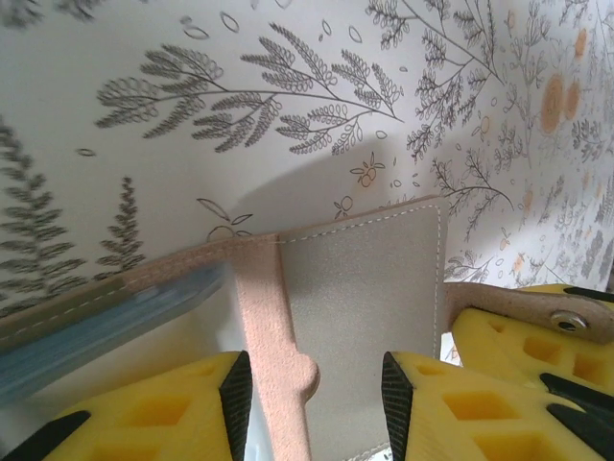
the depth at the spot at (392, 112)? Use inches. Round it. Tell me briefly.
From the viewpoint of this photo, the spot at (392, 112) is 6 in away.

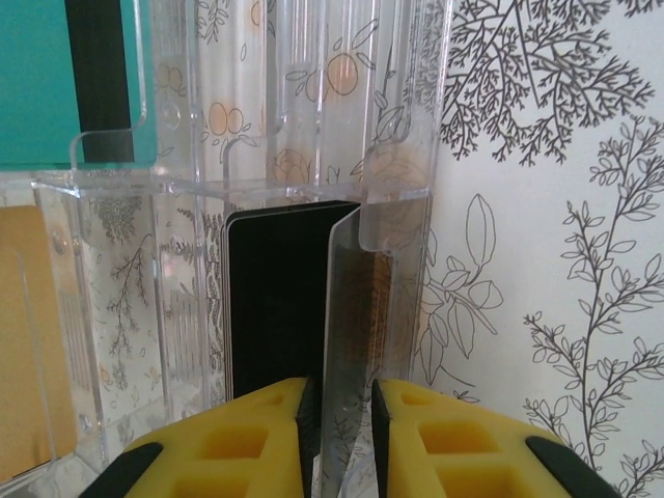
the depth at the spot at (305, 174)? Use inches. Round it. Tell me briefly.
From the viewpoint of this photo, the spot at (305, 174) is 6 in away.

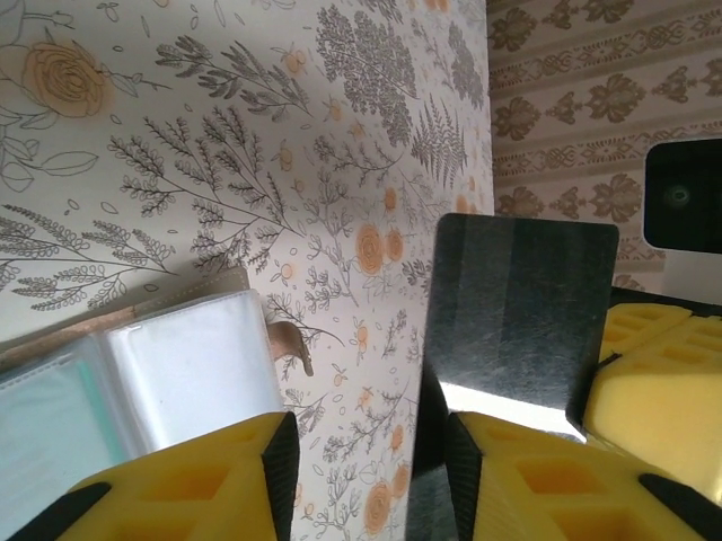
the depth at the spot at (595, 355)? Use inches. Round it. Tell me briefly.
From the viewpoint of this photo, the spot at (595, 355) is 4 in away.

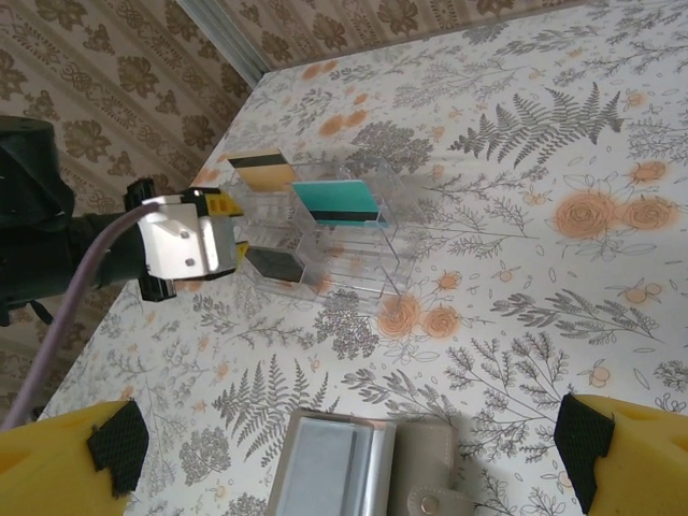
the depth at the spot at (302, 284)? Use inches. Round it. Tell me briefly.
From the viewpoint of this photo, the spot at (302, 284) is 18 in away.

